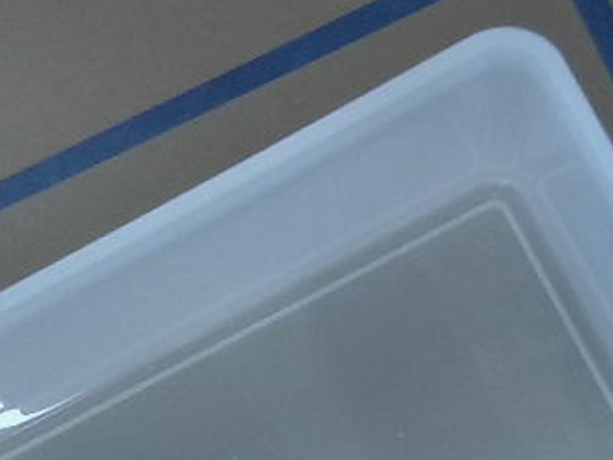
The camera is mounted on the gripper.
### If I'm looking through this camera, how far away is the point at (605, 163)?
19.7 cm

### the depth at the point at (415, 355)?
29.6 cm

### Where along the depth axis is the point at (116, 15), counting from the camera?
33.8 cm

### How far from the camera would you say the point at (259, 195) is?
22.8 cm

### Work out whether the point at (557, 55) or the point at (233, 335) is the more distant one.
the point at (233, 335)

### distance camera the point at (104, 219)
32.6 cm

